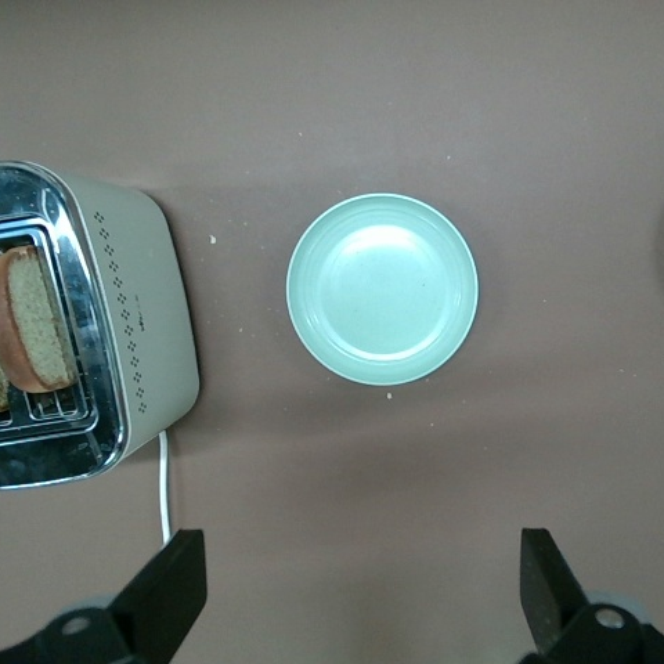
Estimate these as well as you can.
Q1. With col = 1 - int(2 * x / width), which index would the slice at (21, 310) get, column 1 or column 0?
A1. column 1

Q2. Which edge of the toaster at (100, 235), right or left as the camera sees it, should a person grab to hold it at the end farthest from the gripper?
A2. left

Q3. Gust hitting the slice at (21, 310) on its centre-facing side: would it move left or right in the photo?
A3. left

